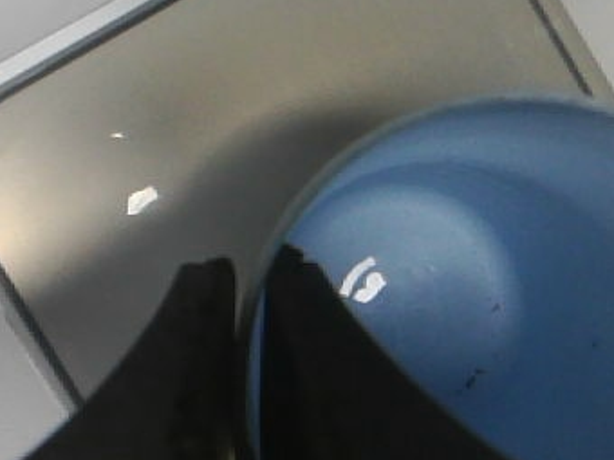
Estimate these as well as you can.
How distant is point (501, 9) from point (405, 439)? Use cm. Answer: 14.2
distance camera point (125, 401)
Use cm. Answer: 8.5
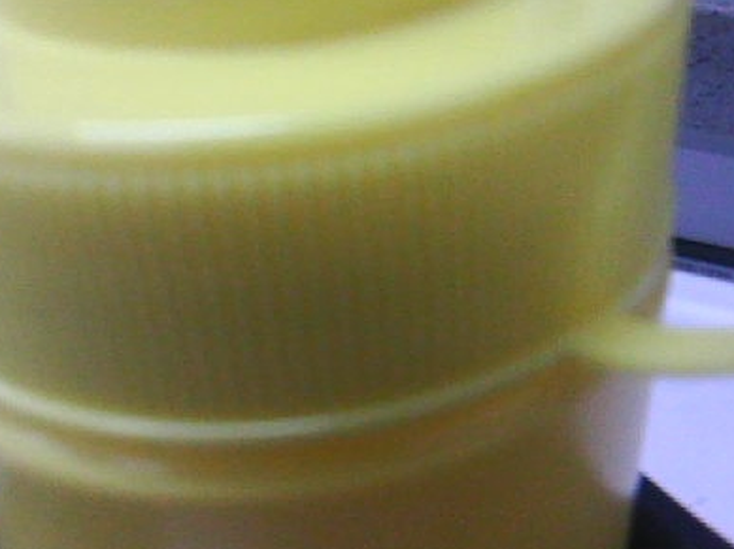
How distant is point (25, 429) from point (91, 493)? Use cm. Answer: 0.7
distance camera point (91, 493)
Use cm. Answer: 6.2
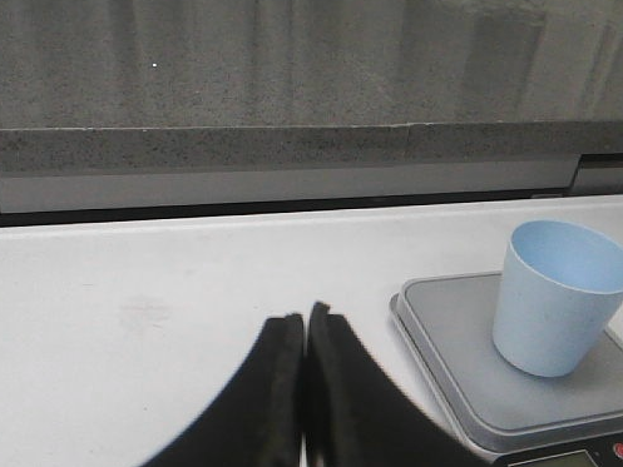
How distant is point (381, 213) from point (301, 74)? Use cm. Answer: 17.9
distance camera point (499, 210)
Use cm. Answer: 65.8
